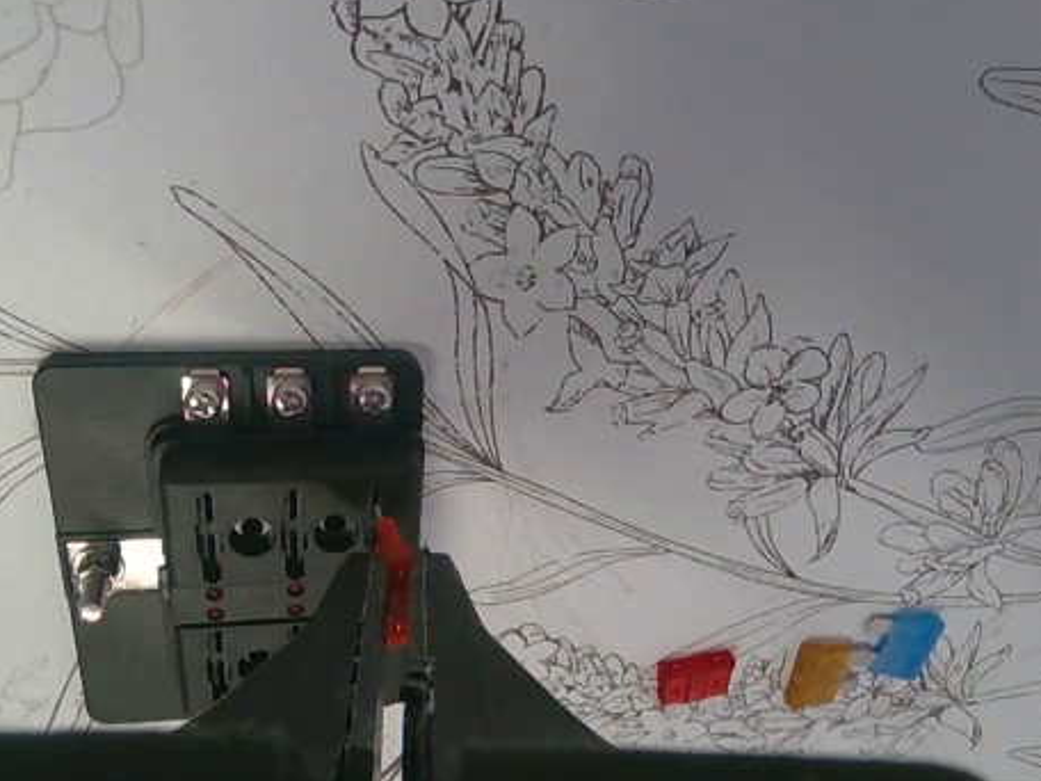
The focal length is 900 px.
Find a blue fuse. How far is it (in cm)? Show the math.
Location: (914, 633)
Edges: (891, 674), (923, 610)
Size in pixels = √((923 − 891)² + (674 − 610)²) = 72 px
True size ≈ 1.9 cm
Distance = focal length × true size / size in pixels = 900 × 1.9 / 72 = 23.8 cm
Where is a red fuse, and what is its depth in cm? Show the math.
Location: (701, 677)
Edges: (659, 685), (730, 670)
Size in pixels = √((730 − 659)² + (685 − 670)²) = 73 px
True size ≈ 1.8 cm
Distance = focal length × true size / size in pixels = 900 × 1.8 / 73 = 22.2 cm
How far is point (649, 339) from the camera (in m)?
0.177
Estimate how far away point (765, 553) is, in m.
0.208
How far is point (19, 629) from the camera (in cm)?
18.8
